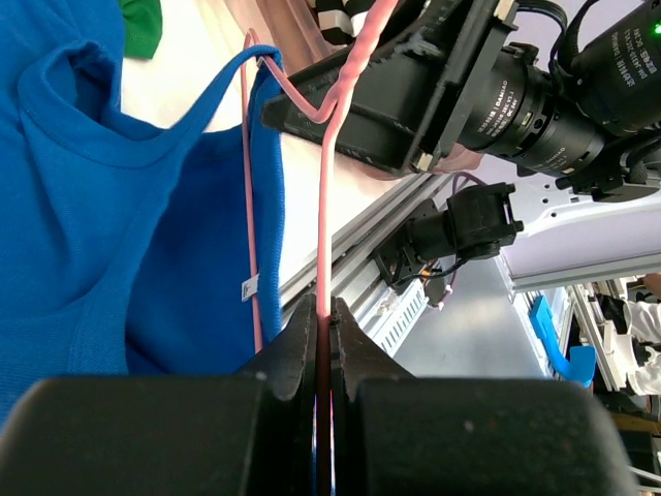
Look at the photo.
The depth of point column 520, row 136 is 0.233 metres.
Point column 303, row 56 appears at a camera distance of 0.489 metres.
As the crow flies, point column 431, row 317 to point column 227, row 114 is 0.386 metres.
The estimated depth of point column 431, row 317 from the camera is 0.581 metres.
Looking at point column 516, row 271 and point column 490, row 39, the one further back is point column 516, row 271.
